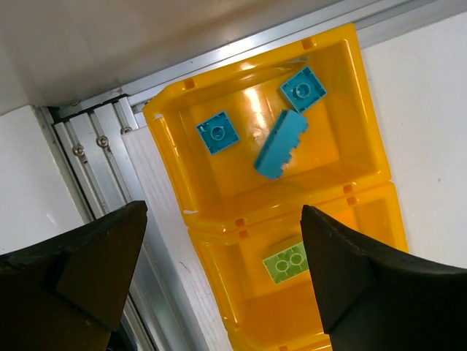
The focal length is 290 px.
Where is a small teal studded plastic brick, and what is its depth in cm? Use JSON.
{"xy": [302, 89], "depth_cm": 26.2}
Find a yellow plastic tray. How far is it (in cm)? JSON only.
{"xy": [339, 160], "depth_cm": 28.5}
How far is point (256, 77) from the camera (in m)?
0.242
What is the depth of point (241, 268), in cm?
31.2
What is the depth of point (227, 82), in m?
0.222
